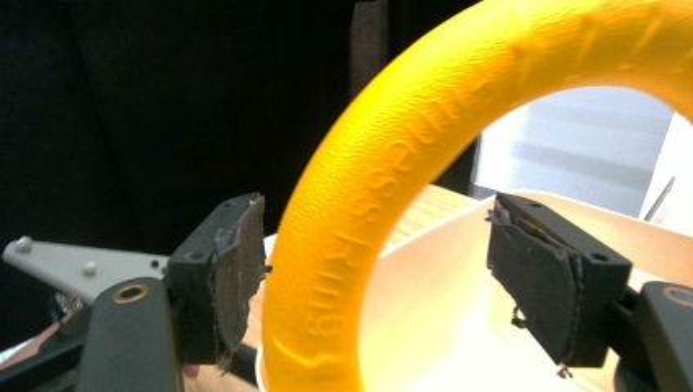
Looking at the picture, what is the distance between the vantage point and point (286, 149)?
1.297 m

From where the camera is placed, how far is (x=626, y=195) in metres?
1.407

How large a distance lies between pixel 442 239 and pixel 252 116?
1.021 meters

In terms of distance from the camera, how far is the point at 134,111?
945mm

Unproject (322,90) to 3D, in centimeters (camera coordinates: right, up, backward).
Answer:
(-8.6, 39.3, -132.9)

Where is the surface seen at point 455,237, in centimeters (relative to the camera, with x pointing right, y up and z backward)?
(8.4, -3.2, -27.2)

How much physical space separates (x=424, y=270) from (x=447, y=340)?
0.100 meters

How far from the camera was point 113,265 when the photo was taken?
18.4 centimetres

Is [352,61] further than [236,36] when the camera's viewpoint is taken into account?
Yes

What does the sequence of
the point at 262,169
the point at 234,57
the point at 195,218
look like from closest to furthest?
the point at 234,57 → the point at 195,218 → the point at 262,169

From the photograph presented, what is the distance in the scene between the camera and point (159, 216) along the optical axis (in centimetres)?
107.7

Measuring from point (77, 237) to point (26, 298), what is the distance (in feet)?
0.596

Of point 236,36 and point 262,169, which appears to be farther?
point 262,169

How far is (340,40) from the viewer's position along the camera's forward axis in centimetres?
130.8

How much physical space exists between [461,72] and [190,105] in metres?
1.085

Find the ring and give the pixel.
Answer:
[368,203]

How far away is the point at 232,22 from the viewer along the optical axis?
101.8cm

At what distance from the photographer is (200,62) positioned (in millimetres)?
1004
